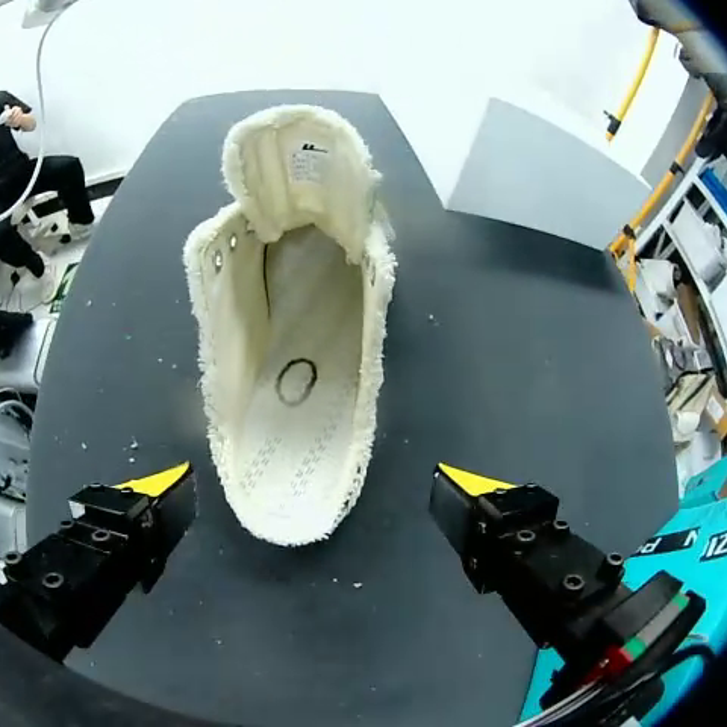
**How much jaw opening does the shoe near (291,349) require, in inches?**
3.2 inches

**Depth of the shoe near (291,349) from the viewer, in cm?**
20.1 centimeters

